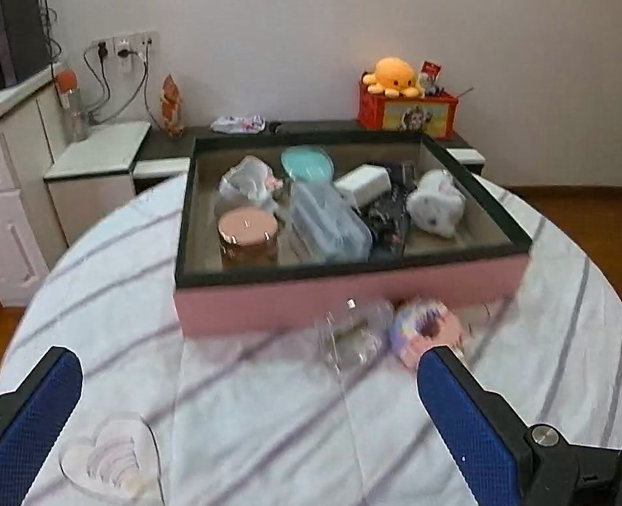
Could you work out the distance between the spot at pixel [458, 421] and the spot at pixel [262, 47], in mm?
1457 millimetres
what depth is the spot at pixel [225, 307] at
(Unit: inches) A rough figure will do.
11 inches
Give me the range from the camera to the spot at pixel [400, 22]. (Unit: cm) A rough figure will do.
133 centimetres
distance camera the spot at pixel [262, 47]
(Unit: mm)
1309 millimetres
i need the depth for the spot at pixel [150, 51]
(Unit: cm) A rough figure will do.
123 centimetres
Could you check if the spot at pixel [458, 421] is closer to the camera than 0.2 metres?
yep
